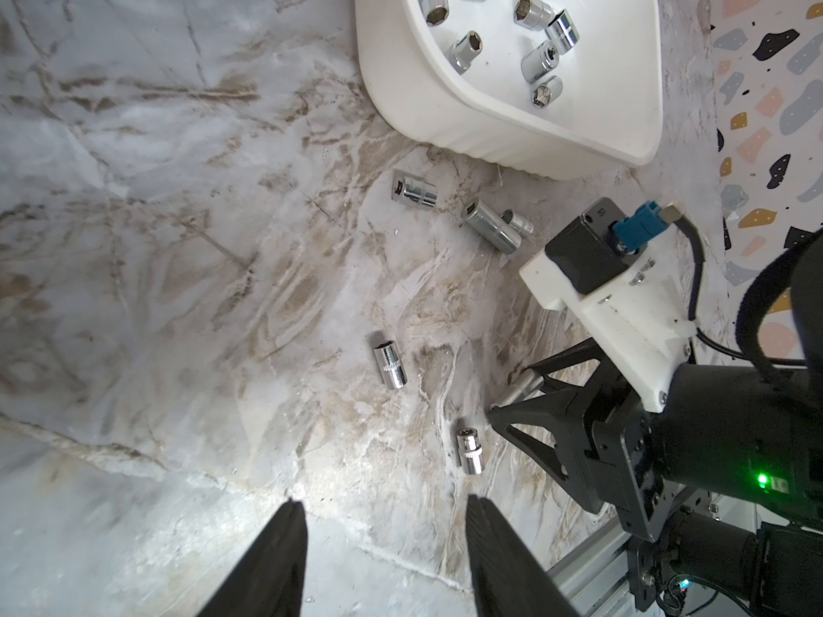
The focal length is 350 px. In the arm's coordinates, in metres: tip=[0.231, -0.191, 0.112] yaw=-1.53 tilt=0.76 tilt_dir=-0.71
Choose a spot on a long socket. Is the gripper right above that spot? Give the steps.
Long socket: at (478, 215)
Going straight down, the gripper lands at: (285, 436)
Offset right in the image ≈ 0.122 m
Offset up in the image ≈ 0.124 m
Image right, in the arm's axes = (cos(yaw), sin(yaw)) = (cos(-1.53), sin(-1.53)) = (0.041, -0.999)
Image up, in the arm's axes = (-sin(yaw), cos(yaw)) = (0.999, 0.041)
Move = offset right · image right + offset up · image up = 0.122 · (0.041, -0.999) + 0.124 · (0.999, 0.041) = (0.129, -0.117) m
Target = tip + move = (0.231, -0.191) + (0.129, -0.117) = (0.360, -0.308) m
Length of the move = √(0.129² + (-0.117)²) = 0.174 m
Lined up (within 0.02 m)? 0.174 ≥ 0.02, so no
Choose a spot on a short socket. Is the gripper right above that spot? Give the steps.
Short socket: at (539, 60)
Going straight down, the gripper lands at: (285, 436)
Offset right in the image ≈ 0.182 m
Offset up in the image ≈ 0.245 m
Image right, in the arm's axes = (cos(yaw), sin(yaw)) = (cos(-1.53), sin(-1.53)) = (0.041, -0.999)
Image up, in the arm's axes = (-sin(yaw), cos(yaw)) = (0.999, 0.041)
Move = offset right · image right + offset up · image up = 0.182 · (0.041, -0.999) + 0.245 · (0.999, 0.041) = (0.252, -0.172) m
Target = tip + move = (0.231, -0.191) + (0.252, -0.172) = (0.483, -0.363) m
Length of the move = √(0.252² + (-0.172)²) = 0.305 m
Lined up (within 0.02 m)? 0.305 ≥ 0.02, so no
